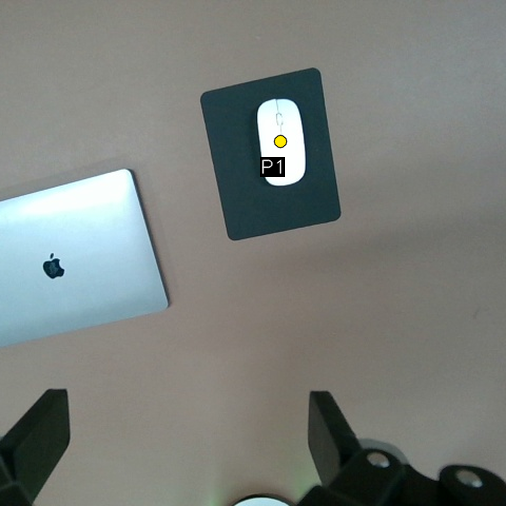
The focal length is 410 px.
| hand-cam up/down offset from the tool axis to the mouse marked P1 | 182 millimetres up |
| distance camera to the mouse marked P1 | 540 millimetres |
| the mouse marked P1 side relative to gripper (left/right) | right |
